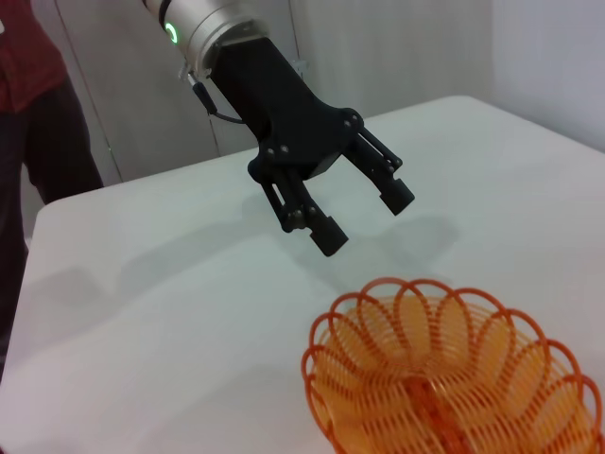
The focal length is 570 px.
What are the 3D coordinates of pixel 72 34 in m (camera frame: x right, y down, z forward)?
(-0.692, -0.568, 1.692)

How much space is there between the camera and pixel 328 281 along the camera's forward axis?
19.45 inches

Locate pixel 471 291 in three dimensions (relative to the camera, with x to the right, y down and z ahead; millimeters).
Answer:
(101, 40, 359)

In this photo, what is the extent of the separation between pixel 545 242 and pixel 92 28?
1.581 m

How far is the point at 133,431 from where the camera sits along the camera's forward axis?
0.379 metres

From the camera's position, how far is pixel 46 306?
1.698ft

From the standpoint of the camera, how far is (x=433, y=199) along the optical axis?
59.5 cm

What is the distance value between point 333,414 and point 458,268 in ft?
0.719

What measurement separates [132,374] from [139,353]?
22mm

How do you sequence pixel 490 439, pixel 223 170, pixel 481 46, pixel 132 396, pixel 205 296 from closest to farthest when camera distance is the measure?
pixel 490 439
pixel 132 396
pixel 205 296
pixel 223 170
pixel 481 46

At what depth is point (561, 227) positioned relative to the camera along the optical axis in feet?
1.699

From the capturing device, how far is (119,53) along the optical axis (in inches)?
68.90

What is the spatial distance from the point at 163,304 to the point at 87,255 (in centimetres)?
14.0

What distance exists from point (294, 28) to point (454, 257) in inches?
62.24

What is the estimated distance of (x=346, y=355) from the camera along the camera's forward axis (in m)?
0.357

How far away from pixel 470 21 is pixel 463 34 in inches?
1.33

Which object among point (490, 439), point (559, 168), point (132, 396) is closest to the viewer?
point (490, 439)

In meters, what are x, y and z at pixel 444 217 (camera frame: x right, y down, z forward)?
(0.133, -0.011, 0.561)

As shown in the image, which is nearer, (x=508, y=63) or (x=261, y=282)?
(x=261, y=282)

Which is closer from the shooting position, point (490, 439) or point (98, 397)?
point (490, 439)

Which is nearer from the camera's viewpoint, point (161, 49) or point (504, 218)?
point (504, 218)

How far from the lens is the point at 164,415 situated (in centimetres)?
38.7

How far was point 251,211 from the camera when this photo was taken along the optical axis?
62.4 centimetres
